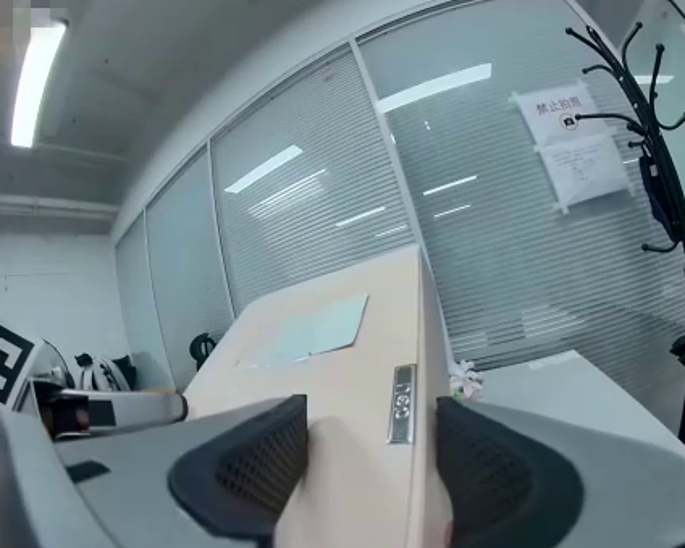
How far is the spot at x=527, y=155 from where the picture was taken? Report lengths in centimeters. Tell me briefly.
The depth of the spot at x=527, y=155 is 65.8 centimeters.
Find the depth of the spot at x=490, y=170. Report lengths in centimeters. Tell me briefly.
Looking through the camera, the spot at x=490, y=170 is about 72.7 centimeters away.
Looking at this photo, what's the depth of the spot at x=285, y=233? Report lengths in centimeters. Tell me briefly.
The depth of the spot at x=285, y=233 is 113.8 centimeters.
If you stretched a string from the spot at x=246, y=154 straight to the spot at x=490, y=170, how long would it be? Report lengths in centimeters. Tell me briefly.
The real-world distance between the spot at x=246, y=154 and the spot at x=490, y=170 is approximately 122.8 centimeters.
